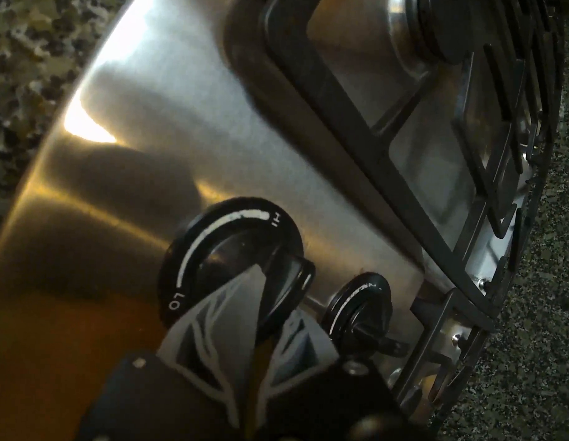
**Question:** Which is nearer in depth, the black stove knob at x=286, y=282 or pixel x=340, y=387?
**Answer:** Looks like pixel x=340, y=387.

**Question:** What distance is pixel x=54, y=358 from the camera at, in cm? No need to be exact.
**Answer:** It's roughly 9 centimetres from the lens.

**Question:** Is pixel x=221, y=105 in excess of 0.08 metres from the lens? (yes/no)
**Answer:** yes

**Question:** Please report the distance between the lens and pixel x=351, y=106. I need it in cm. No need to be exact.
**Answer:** 11 centimetres or so.

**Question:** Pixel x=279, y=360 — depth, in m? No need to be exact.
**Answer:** Approximately 0.08 metres.

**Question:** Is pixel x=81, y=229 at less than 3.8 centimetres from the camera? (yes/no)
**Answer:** no

